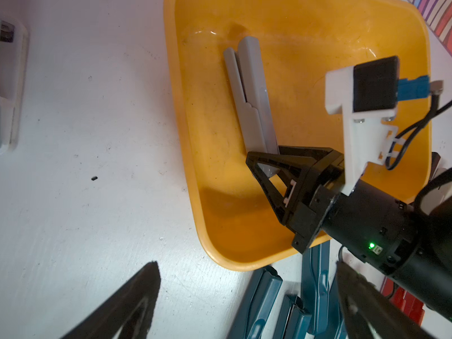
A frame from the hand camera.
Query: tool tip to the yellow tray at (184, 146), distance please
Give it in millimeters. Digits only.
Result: 91
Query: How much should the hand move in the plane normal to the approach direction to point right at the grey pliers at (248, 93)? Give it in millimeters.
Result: 5 right / 61 up
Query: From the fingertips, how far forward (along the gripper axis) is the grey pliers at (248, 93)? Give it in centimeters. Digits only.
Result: 15.6
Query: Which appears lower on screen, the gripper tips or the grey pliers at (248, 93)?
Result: the gripper tips
